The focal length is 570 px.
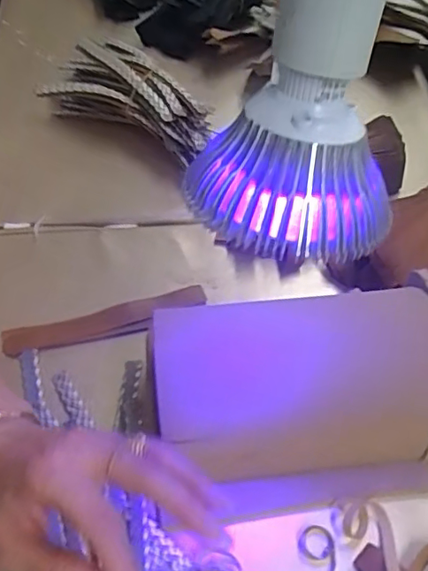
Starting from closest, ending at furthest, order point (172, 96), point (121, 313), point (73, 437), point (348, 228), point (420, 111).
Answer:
point (348, 228)
point (73, 437)
point (121, 313)
point (172, 96)
point (420, 111)

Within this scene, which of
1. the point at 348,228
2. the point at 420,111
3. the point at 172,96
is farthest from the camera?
the point at 420,111

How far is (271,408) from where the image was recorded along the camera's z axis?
369 millimetres

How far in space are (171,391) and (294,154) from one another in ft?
0.67

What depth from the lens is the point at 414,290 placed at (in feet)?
1.29

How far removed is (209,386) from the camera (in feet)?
1.22

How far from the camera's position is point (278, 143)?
0.705 feet

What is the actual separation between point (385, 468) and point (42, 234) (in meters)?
0.36

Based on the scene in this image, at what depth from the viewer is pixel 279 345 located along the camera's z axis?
14.85 inches

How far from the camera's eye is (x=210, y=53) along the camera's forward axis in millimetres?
662

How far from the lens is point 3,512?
0.29 meters

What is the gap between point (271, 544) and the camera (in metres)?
0.40

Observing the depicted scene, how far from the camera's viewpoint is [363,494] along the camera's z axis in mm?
409

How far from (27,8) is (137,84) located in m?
0.39

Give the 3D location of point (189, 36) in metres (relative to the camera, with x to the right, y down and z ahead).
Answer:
(-0.026, -0.284, 0.655)

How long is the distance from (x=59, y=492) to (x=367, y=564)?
235 millimetres

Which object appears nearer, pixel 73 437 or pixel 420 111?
pixel 73 437

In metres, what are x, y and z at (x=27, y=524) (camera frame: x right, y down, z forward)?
(-0.090, 0.117, 0.290)

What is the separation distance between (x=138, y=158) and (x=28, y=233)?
0.457ft

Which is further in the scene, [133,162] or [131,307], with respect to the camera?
[133,162]

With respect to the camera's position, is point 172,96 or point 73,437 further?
point 172,96

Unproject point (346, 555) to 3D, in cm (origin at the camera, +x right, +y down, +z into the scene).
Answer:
(9.3, 19.0, 39.3)
